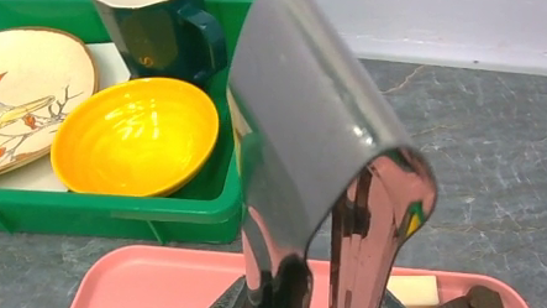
In reach or out of reach: with a 9.2 in straight-line reach from the fingertips, is the green tray at (203, 212) within reach? Yes.
Which horizontal side of the robot's hand does the smooth pink tray at (142, 292) occupy in the photo? Left.
